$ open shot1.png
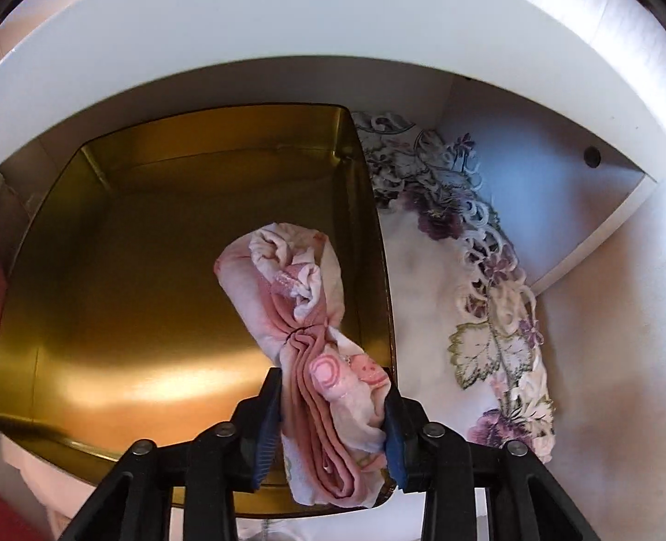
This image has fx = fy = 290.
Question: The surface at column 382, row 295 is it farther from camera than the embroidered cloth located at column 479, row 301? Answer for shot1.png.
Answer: No.

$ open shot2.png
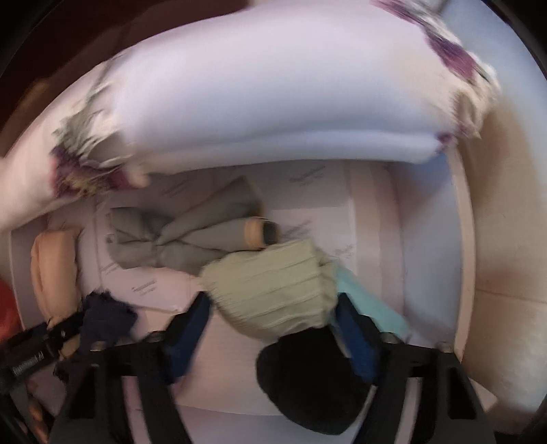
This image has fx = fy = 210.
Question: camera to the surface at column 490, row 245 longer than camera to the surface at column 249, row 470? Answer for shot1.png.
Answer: Yes.

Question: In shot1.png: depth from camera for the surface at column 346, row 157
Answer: Roughly 9.5 inches.

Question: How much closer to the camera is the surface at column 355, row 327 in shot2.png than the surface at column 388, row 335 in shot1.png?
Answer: 2.1 inches.

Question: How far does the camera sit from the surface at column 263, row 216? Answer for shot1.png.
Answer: Roughly 9.1 inches.

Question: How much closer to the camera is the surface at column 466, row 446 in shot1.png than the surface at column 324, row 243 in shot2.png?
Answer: 5.1 inches.

